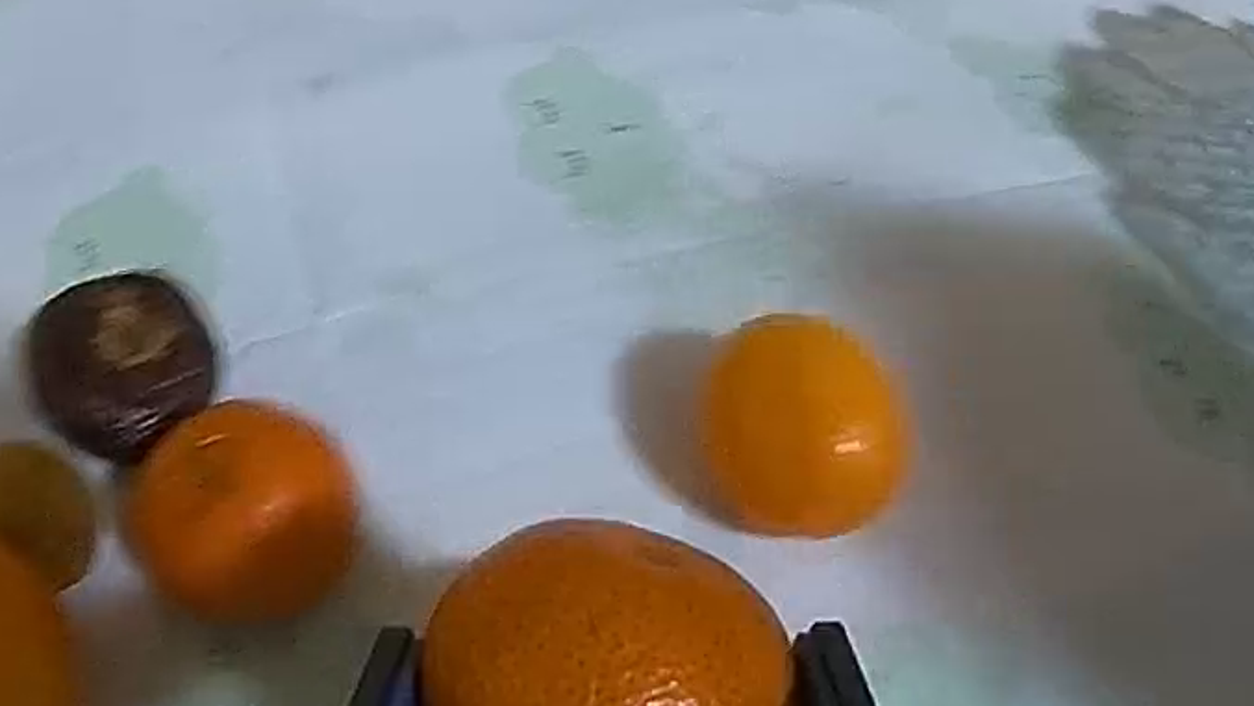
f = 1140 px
[request] I need the dark brown fruit @ (123, 358) at the tangerine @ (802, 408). Do I move it left or right in the picture?
Options: right | left
[reply] right
[request] In camera depth, does carrying the tangerine to the large round orange @ (606, 684) take it farther from the lens or closer to the lens?
Options: farther | closer
[reply] closer
[request] As the camera sees it, how much left or right, up or down, and forward or back does the dark brown fruit @ (123, 358) need to travel to get to the large round orange @ (606, 684)?
Options: 92 mm to the right, then 31 mm up, then 100 mm back | 92 mm to the left, then 31 mm down, then 100 mm back | 92 mm to the right, then 31 mm down, then 100 mm back | 92 mm to the left, then 31 mm up, then 100 mm back
[reply] 92 mm to the right, then 31 mm down, then 100 mm back
[request] is the large round orange @ (606, 684) down or up from the tangerine in the frame
Options: down | up
[reply] down
